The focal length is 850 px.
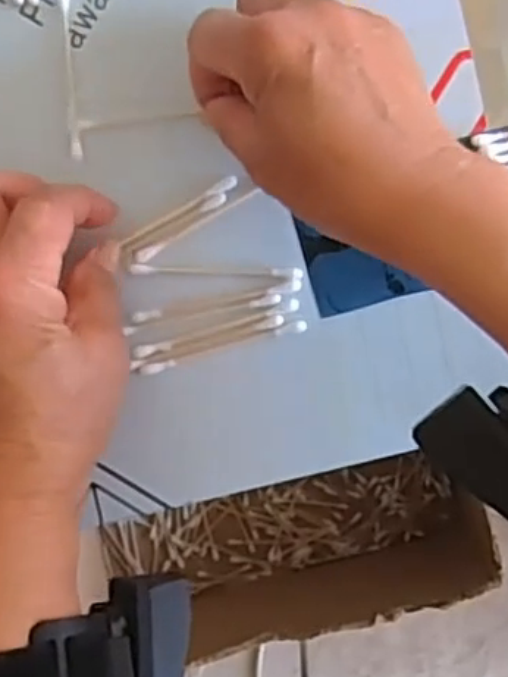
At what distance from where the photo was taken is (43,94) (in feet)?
1.18

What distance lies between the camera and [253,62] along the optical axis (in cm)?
28.8

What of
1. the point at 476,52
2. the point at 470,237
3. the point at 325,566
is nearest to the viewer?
the point at 470,237

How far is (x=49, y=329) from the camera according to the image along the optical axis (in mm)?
300

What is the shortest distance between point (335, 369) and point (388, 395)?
0.03m

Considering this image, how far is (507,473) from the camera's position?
285mm

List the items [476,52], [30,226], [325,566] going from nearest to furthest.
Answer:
1. [30,226]
2. [476,52]
3. [325,566]

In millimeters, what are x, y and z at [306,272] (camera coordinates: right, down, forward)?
(23, -29, 363)

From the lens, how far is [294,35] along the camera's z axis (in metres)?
0.28

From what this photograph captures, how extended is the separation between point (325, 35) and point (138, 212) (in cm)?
11.7

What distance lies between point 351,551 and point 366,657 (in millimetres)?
117

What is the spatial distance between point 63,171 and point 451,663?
67.2cm

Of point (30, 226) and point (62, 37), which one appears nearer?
point (30, 226)

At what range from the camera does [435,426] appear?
0.967 feet

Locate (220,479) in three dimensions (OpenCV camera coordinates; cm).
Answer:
(-1.4, 6.0, 36.7)

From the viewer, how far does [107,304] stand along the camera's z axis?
329mm

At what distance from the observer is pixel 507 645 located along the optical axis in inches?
32.11

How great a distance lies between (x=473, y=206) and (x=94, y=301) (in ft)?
0.48

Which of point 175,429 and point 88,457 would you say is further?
point 175,429

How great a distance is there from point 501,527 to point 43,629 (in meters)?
0.62

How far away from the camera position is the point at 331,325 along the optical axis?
0.36 meters

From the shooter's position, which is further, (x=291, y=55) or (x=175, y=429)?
(x=175, y=429)

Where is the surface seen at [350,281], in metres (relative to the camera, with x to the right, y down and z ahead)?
(0.042, -0.025, 0.365)
